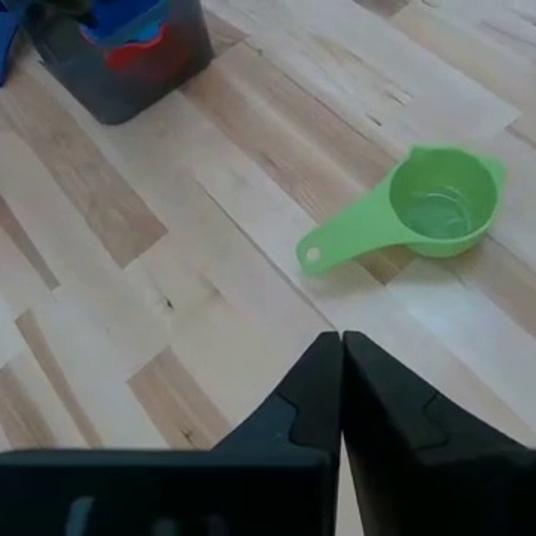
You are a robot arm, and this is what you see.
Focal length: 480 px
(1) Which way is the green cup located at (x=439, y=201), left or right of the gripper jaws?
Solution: right
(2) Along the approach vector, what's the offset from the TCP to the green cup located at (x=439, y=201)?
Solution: around 242 mm
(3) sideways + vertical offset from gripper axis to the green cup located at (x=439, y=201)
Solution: right 91 mm; down 21 mm
